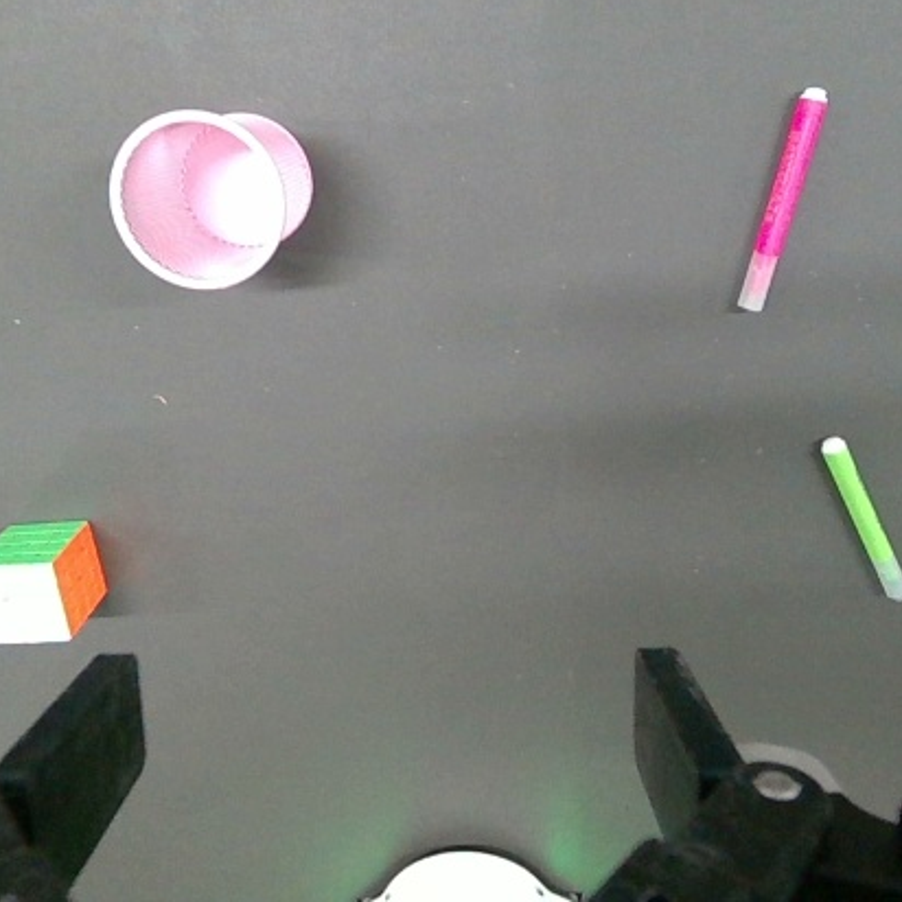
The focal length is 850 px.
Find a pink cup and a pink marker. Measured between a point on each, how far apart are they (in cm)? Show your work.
Pink cup: at (206, 189), depth ≈ 49.1 cm
Pink marker: at (811, 112), depth ≈ 48.4 cm
Offset in the image plane ≈ 35.1 cm
Depth offset = 49.1 - 48.4 = 0.7 cm
Distance = √(offset in the image plane² + depth offset²) = √(35.1² + 0.7²) = 35.1 cm
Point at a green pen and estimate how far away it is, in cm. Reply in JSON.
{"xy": [835, 447], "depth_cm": 54.9}
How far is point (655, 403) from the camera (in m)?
0.56
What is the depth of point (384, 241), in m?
0.53
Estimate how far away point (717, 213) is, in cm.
51.3
